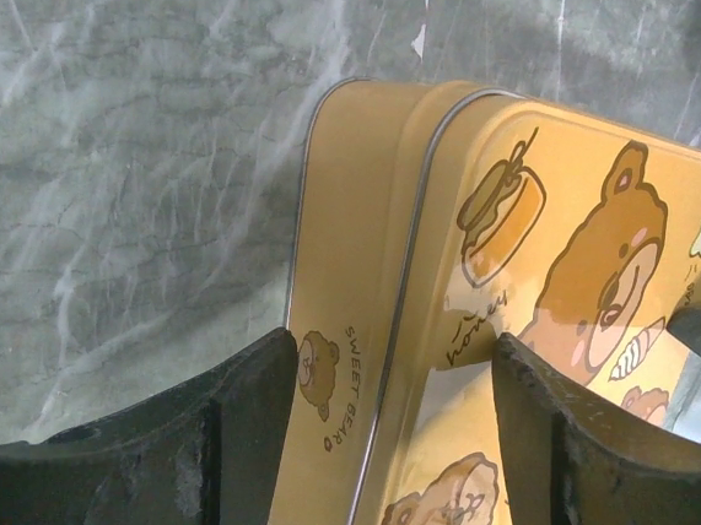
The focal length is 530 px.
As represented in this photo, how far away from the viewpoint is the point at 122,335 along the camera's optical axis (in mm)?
153

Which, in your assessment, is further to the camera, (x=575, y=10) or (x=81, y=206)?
(x=575, y=10)

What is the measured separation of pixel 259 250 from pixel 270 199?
16 millimetres

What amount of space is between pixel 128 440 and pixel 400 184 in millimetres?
82

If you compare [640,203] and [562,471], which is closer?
[562,471]

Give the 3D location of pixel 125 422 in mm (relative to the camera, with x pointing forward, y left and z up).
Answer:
(86, 34, -25)

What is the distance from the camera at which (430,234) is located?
12.3 centimetres

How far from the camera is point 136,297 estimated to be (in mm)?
153

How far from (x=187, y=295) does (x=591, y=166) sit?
0.12 metres

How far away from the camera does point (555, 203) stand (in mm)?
136

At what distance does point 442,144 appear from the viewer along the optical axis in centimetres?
12.0

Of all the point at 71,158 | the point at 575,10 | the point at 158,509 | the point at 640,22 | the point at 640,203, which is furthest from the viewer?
the point at 640,22

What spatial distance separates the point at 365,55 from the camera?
171 mm

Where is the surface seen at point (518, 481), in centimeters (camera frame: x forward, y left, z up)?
(10.6, -3.5, -4.6)

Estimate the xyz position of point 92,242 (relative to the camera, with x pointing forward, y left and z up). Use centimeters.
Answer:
(14.3, 6.5, 0.5)

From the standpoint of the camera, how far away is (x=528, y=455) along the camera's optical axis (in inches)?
3.74

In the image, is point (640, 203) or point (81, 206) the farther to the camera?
point (640, 203)

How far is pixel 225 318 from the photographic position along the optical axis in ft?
0.55

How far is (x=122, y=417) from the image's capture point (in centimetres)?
8.8

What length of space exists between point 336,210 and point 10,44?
0.268 feet

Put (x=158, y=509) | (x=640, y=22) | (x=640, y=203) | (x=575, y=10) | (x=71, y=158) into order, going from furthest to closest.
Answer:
(x=640, y=22) > (x=575, y=10) > (x=640, y=203) > (x=71, y=158) > (x=158, y=509)

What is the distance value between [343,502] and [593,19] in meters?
0.22

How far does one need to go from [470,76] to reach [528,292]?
3.72 inches
